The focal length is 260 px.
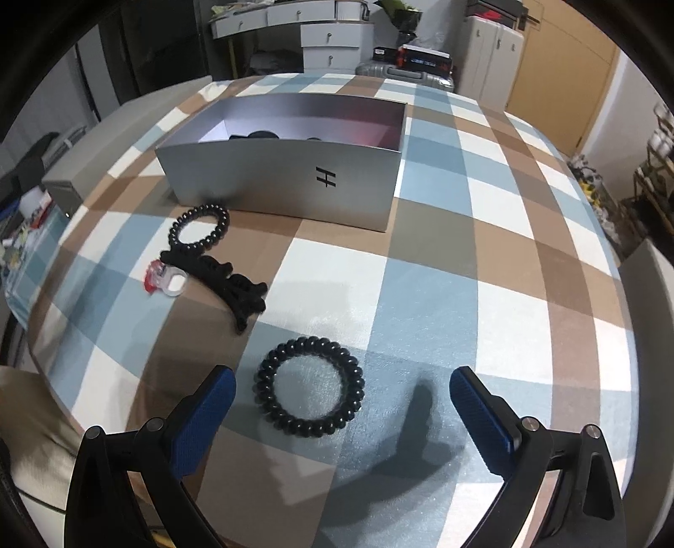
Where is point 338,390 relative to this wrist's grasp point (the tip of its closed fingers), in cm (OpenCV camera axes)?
(-0.4, 1.2, -0.5)

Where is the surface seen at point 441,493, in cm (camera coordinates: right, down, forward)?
(4.9, 10.2, 9.6)

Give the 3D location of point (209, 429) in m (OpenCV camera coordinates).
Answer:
(-0.050, 0.051, 0.078)

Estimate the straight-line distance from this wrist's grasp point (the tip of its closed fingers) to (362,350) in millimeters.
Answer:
12

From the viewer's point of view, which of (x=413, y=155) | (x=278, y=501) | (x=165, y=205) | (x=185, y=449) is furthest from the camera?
(x=413, y=155)

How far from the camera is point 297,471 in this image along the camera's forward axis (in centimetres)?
10.3

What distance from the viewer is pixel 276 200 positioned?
16.9 centimetres

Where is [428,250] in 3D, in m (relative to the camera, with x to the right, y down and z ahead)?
(0.057, -0.029, 0.169)

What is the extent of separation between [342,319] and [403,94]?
0.422 metres

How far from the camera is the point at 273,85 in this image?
0.372 meters

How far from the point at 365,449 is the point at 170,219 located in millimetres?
228

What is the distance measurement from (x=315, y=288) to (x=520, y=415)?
5.76 inches

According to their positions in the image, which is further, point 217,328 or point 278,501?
point 217,328

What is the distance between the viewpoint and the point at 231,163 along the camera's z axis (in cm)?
14.5

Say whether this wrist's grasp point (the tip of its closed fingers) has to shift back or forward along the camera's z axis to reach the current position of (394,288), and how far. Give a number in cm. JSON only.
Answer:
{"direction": "forward", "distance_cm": 2.5}

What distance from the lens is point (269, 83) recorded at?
38.1 centimetres

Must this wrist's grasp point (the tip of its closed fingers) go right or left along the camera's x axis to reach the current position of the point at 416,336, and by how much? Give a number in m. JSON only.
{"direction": "right", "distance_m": 0.039}

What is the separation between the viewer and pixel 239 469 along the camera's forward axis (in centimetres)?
10.1

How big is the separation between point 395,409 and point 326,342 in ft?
0.163

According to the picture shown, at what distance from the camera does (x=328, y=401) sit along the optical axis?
12.2 centimetres

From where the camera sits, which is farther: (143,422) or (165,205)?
(165,205)

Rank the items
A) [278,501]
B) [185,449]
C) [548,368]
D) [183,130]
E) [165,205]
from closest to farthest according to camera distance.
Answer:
[185,449] < [278,501] < [548,368] < [183,130] < [165,205]

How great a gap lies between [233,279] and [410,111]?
33.4cm

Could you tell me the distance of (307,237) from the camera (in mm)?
172

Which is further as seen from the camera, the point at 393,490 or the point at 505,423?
the point at 393,490

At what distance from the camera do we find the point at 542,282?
0.160 meters

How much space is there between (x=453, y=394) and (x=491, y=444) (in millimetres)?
40
